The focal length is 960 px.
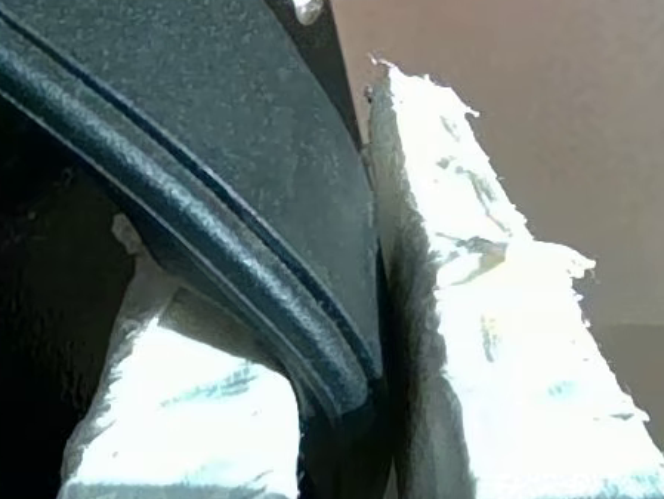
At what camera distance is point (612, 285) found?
491 millimetres

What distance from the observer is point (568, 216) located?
472mm

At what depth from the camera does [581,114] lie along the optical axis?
42.9 centimetres

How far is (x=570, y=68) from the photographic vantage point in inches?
16.32

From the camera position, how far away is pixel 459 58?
43.5 cm

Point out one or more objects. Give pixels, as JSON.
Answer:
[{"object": "handle", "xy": [61, 9]}]

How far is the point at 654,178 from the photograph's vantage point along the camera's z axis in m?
0.436

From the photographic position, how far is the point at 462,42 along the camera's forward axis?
42.8 cm
